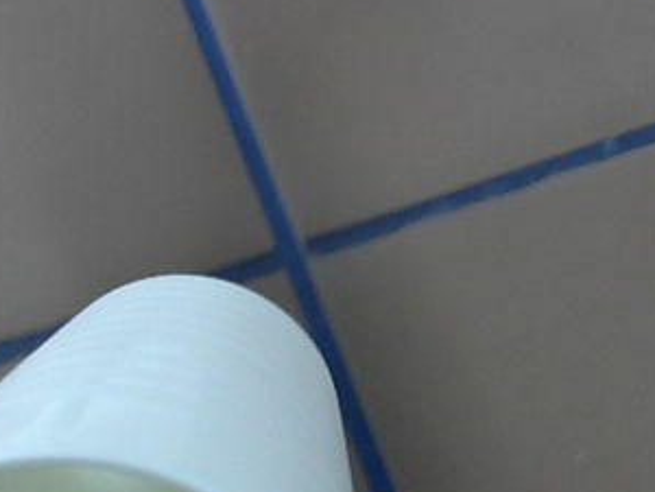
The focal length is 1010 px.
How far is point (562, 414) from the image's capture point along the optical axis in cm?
44.0

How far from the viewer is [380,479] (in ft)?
1.36

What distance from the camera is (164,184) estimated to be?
44.4cm

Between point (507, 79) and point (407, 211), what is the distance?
0.09 m

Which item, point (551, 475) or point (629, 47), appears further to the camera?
point (629, 47)

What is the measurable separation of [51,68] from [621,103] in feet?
0.90

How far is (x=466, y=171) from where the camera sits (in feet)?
1.55

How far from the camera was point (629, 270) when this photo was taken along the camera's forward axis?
47.0 cm

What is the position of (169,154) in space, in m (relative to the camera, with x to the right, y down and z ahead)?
(-0.071, -0.041, 0.450)

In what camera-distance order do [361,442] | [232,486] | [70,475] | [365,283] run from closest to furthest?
[232,486] → [70,475] → [361,442] → [365,283]

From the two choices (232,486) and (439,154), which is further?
(439,154)

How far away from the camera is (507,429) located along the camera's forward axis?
0.43 m

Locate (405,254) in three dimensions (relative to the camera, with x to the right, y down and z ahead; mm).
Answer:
(34, 4, 453)

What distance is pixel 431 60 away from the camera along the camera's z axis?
1.614 feet

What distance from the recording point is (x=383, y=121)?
1.559ft

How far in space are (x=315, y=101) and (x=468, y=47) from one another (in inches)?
3.33

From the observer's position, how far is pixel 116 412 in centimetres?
12.3

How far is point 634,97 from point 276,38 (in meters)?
0.18

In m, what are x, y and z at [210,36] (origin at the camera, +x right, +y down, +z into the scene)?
(-0.055, -0.099, 0.475)

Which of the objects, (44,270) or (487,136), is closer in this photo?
(44,270)

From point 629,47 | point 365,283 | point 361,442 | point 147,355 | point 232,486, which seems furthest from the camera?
point 629,47

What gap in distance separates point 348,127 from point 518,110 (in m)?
0.09

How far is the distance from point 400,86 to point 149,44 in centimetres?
12.0
